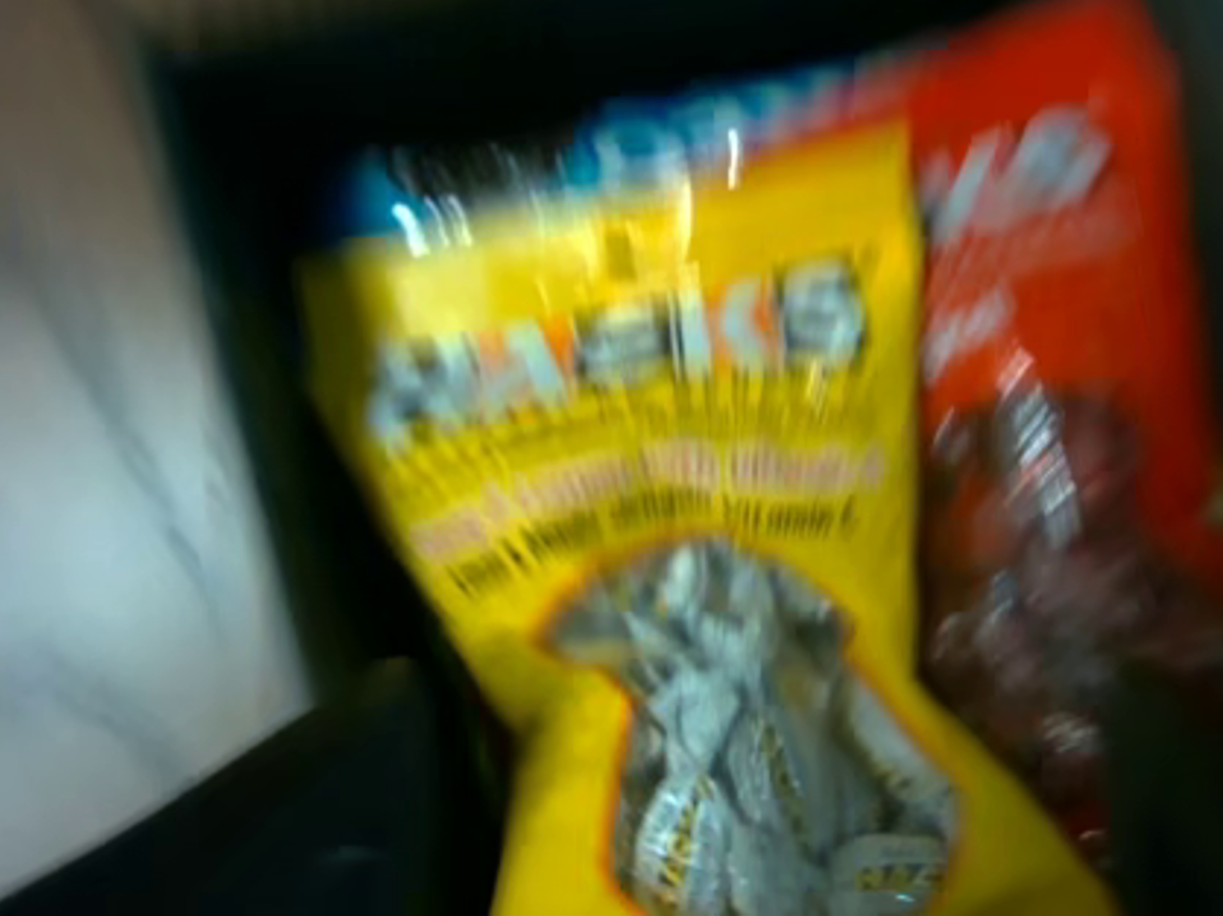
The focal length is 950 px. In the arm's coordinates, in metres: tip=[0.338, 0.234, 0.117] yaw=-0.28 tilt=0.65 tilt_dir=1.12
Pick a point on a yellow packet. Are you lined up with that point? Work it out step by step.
Yellow packet: at (615, 384)
Spot straight below the gripper: (700, 673)
Error right in the image: about -0.016 m
Error up in the image: about 0.048 m
Image right, in the arm's axes = (cos(yaw), sin(yaw)) = (cos(-0.28), sin(-0.28)) = (0.961, -0.276)
Image up, in the arm's axes = (-sin(yaw), cos(yaw)) = (0.276, 0.961)
Move = error right * image right + error up * image up = -0.016 * (0.961, -0.276) + 0.048 * (0.276, 0.961) = (-0.002, 0.051) m
Goal = tip + move = (0.338, 0.234) + (-0.002, 0.051) = (0.336, 0.285) m
Length of the move = sqrt((-0.002)^2 + 0.051^2) = 0.051 m
Lined up (within 0.02 m)? 0.051 >= 0.02, so no
